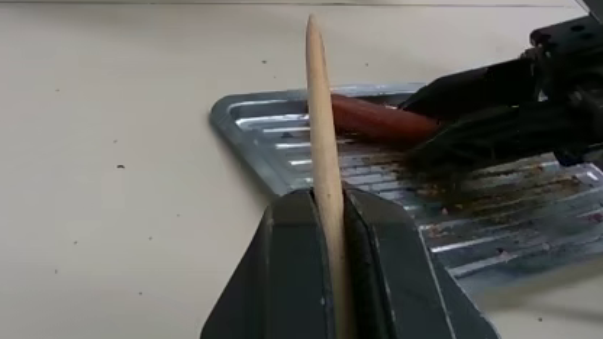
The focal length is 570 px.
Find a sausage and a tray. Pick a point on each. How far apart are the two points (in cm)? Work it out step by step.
Sausage: at (371, 120), depth ≈ 27.9 cm
Tray: at (505, 225), depth ≈ 25.8 cm
Offset across the image ≈ 7.6 cm
Depth offset = 27.9 − 25.8 = 2.1 cm
Distance = √(offset across the image² + depth offset²) = √(7.6² + 2.1²) = 7.9 cm
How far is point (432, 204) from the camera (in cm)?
25.6
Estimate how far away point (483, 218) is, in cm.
25.8
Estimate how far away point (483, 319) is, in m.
0.066
